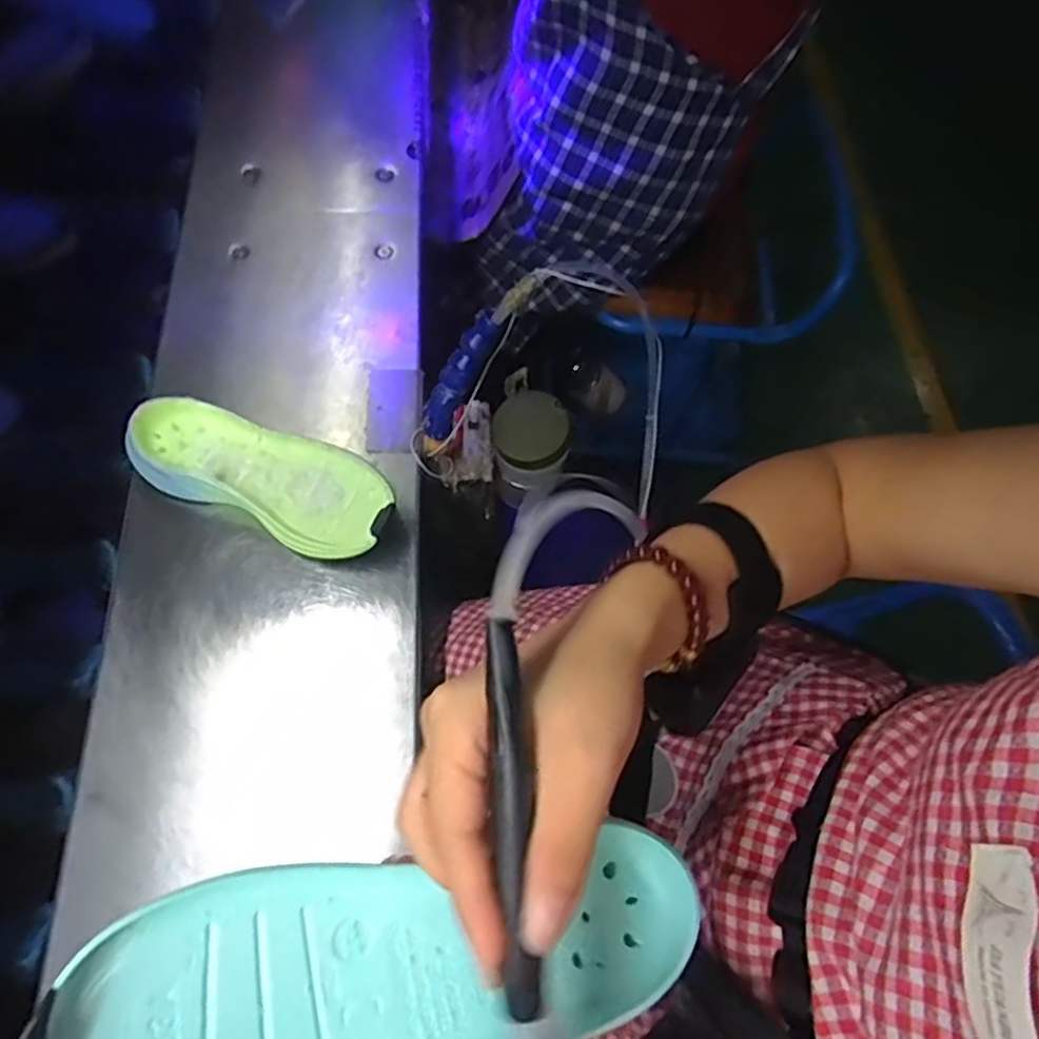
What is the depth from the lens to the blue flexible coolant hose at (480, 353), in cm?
54.0
